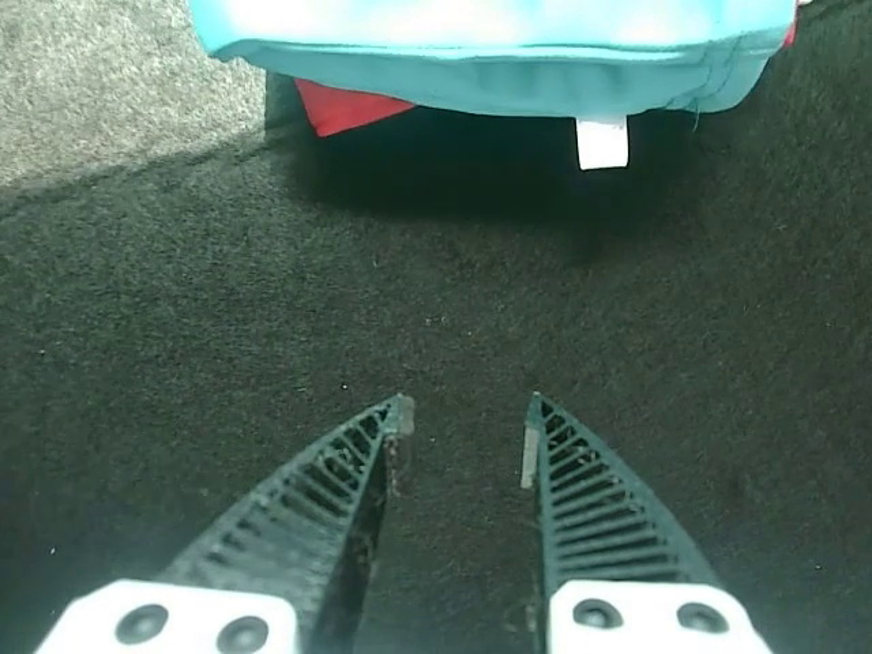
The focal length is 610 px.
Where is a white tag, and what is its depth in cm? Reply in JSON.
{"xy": [601, 139], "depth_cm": 18.1}
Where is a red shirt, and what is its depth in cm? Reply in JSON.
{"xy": [342, 102], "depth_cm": 17.8}
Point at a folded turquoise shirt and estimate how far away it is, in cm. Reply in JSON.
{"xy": [491, 34], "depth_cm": 15.7}
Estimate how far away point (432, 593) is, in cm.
22.9
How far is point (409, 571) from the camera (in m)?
0.228
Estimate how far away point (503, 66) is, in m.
0.164
